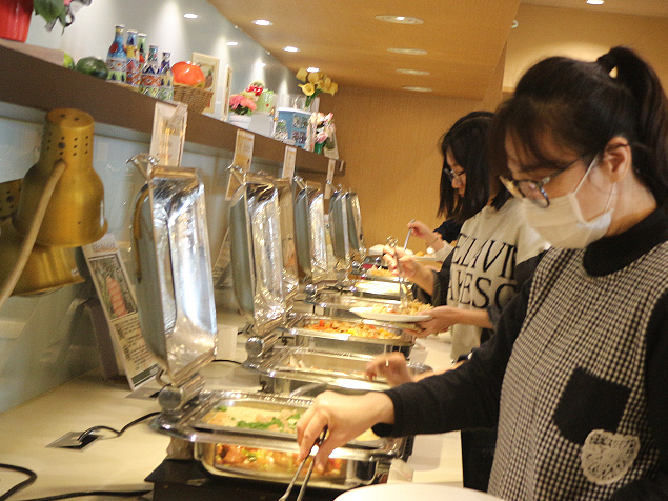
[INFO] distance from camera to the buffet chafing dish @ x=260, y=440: 73.8 inches.
